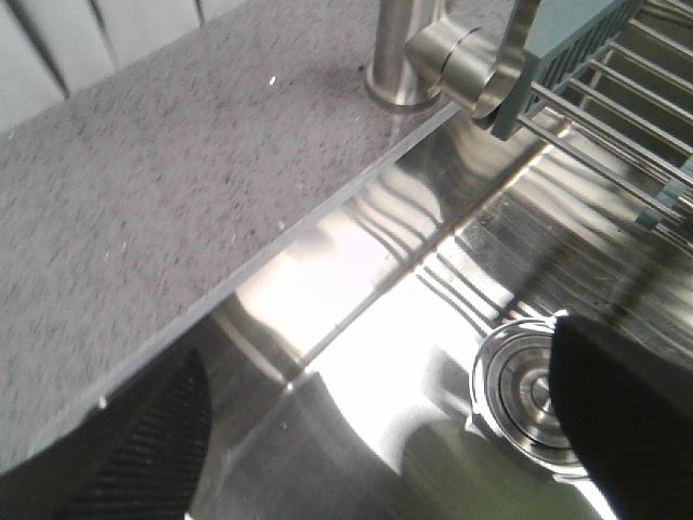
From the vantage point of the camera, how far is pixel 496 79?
286 millimetres

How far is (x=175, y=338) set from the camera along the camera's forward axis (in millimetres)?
271

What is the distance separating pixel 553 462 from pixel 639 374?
0.423 metres

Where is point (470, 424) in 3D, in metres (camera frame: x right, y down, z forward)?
(0.119, 0.160, 0.456)

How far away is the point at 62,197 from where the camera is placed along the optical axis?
30.0cm

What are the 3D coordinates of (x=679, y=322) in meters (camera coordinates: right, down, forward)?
(0.301, 0.075, 0.465)

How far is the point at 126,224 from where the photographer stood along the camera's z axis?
11.57 inches

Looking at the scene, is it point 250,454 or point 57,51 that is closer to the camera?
point 57,51

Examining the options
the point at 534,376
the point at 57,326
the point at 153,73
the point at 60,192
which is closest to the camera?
the point at 57,326

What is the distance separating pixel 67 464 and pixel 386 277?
42.6cm

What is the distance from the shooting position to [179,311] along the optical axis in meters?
0.271

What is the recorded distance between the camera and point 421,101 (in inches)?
13.48

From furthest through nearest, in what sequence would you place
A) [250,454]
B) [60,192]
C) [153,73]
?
[250,454]
[153,73]
[60,192]

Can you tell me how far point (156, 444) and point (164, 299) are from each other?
196 mm

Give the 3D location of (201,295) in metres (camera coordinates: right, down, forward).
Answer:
(-0.066, 0.031, 0.276)

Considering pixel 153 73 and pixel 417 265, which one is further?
pixel 417 265

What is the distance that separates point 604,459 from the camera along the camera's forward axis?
92 mm

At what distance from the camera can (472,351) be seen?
492 millimetres

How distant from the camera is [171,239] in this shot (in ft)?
0.955

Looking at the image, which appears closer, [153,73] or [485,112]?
[485,112]

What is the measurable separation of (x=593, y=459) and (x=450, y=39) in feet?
0.791

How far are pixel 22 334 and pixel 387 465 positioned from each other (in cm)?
28.4

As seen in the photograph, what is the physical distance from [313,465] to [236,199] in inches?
8.99
